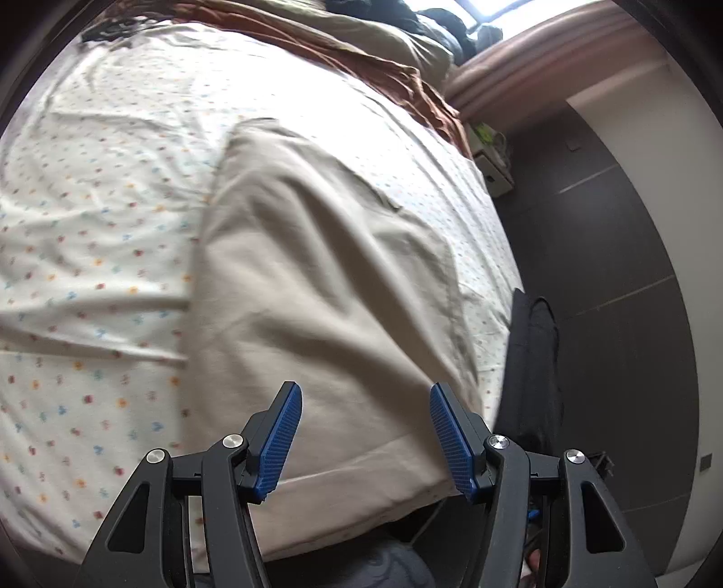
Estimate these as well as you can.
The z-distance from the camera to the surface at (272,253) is 20.3 centimetres.
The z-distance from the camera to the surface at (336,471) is 18.2 centimetres.
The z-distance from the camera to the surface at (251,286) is 18.3 centimetres.
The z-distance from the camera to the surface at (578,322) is 111.4 centimetres.
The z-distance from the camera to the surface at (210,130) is 23.6 centimetres.
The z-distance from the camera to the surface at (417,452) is 22.0 centimetres.
